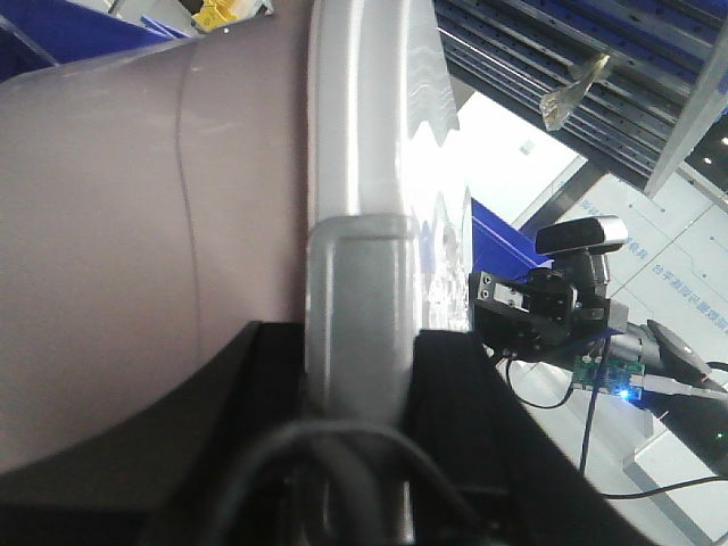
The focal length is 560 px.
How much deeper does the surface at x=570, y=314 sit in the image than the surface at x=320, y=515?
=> around 32.5 cm
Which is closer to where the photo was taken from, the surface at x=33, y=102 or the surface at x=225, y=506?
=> the surface at x=225, y=506
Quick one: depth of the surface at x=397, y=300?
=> around 9.5 cm
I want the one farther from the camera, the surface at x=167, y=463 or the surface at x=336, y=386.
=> the surface at x=336, y=386
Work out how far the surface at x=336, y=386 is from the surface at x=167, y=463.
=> around 3.5 cm
